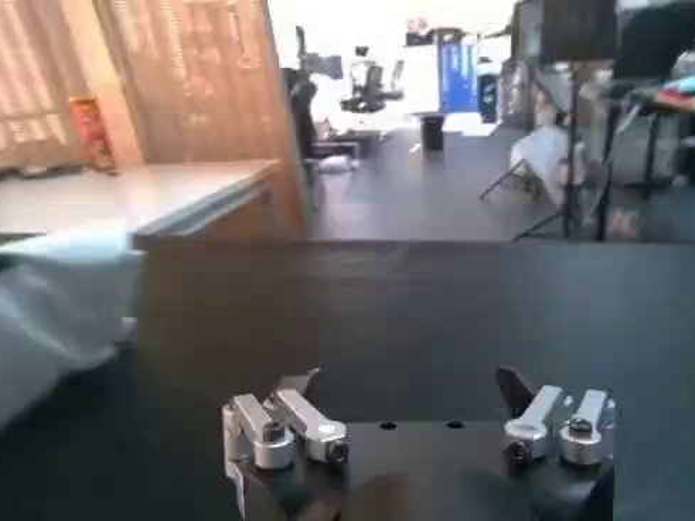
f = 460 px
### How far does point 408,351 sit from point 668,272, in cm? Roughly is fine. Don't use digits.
thirty-three centimetres

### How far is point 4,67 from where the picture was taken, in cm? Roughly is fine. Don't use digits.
one hundred sixty-two centimetres

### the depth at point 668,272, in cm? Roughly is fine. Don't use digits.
forty-nine centimetres

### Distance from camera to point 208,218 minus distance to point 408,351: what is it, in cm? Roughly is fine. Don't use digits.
sixty-nine centimetres

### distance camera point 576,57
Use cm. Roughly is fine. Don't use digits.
one hundred eighty-seven centimetres

